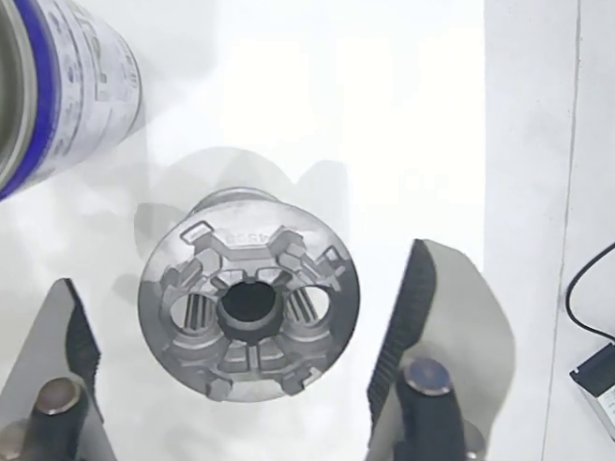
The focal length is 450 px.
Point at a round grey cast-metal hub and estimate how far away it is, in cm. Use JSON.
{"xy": [250, 295], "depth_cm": 11.8}
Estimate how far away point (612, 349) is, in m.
0.888
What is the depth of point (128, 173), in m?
0.159
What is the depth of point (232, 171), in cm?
16.0
